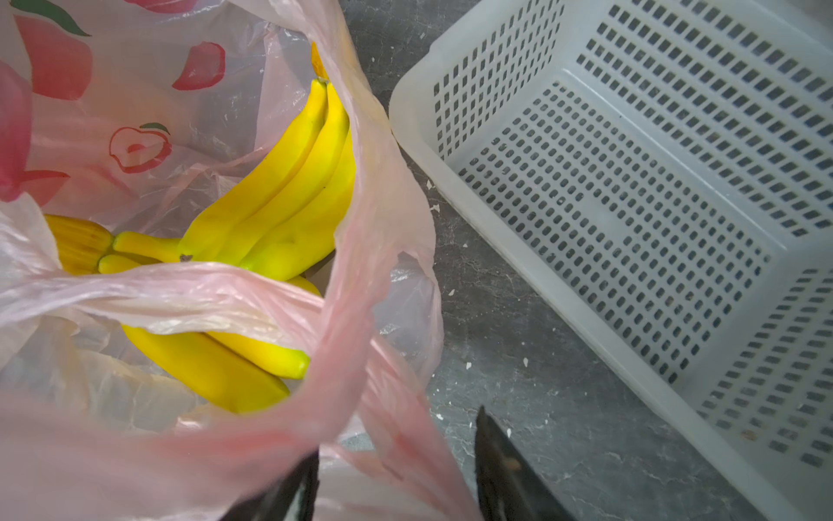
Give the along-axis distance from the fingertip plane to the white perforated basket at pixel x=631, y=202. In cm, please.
22.0 cm
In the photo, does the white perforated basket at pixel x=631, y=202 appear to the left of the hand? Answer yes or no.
No
